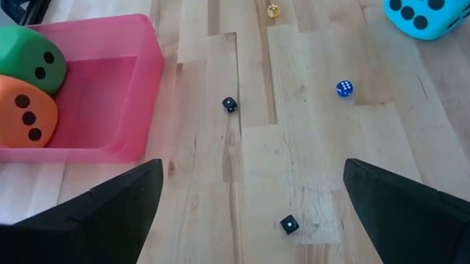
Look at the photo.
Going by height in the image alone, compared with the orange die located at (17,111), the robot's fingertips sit lower.
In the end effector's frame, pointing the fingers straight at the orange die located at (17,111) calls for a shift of 26.2 centimetres left and 3.3 centimetres down.
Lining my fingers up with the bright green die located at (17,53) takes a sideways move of 28.1 centimetres left.
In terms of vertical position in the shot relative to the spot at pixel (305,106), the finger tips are further down.
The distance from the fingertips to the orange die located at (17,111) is 32.4 centimetres.
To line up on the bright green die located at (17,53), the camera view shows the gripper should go up.
